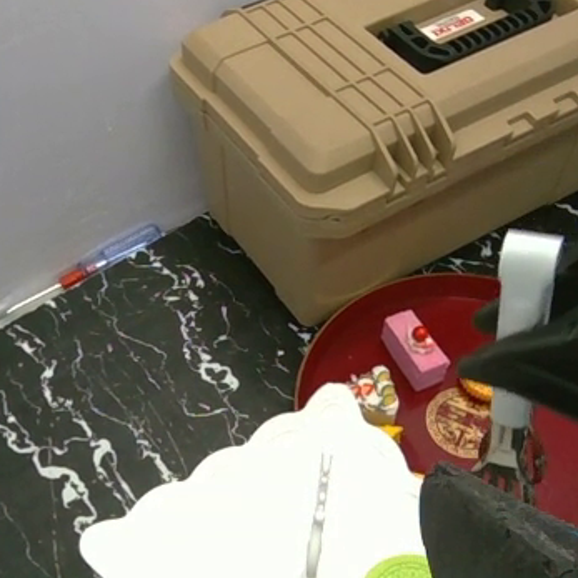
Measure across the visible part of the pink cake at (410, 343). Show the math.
True span ~ 7.3 cm
Endpoints: (392, 316), (437, 384)
Apparent span = sqrt((437 - 392)**2 + (384 - 316)**2) = 82 px
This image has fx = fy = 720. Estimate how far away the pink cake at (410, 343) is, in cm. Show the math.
Depth = focal length * true span / apparent span = 720 * 7.3 / 82 = 64.1 cm
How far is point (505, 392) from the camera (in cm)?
38.5
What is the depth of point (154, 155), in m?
0.722
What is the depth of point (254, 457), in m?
0.336
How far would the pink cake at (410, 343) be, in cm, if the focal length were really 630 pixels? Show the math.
Depth = focal length * true span / apparent span = 630 * 7.3 / 82 = 56.1 cm
